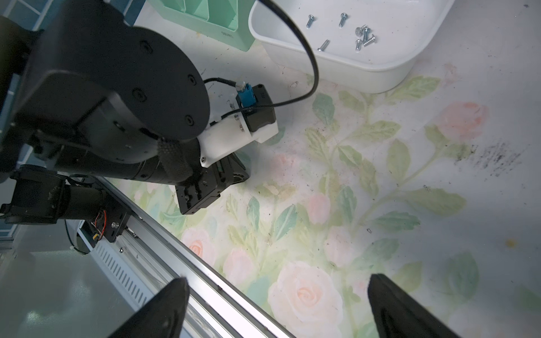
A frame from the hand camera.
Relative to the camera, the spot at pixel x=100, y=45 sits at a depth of 8.3 cm.
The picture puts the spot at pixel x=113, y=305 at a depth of 36.1 cm.
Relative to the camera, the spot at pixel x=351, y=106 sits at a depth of 27.0 cm.
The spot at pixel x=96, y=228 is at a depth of 42.6 cm.
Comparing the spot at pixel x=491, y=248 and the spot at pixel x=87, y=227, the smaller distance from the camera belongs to the spot at pixel x=491, y=248.
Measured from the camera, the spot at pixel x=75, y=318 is 39.0 cm away.
